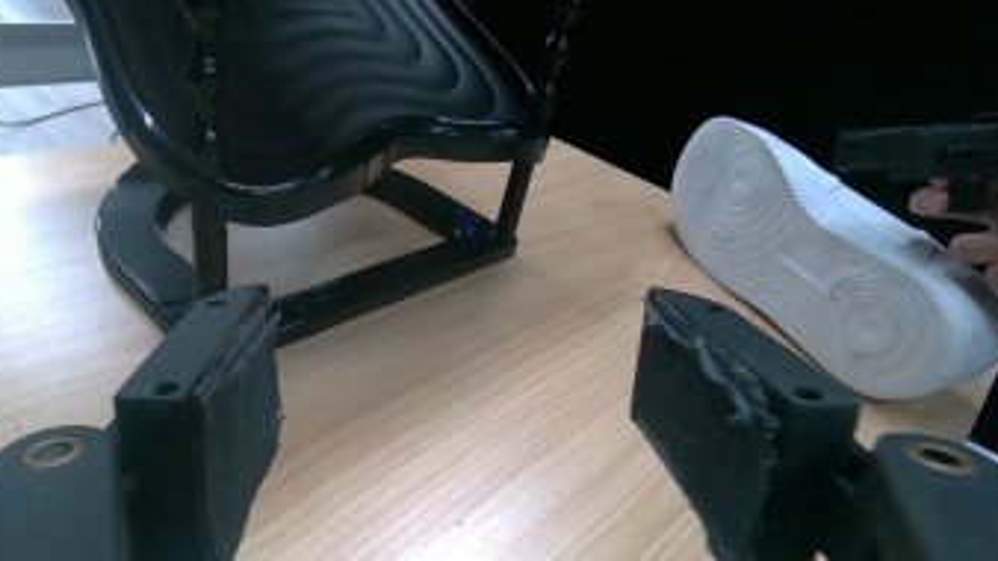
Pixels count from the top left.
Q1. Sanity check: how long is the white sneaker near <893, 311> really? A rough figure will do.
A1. 10 inches

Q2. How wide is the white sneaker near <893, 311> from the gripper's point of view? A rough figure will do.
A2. 4 inches

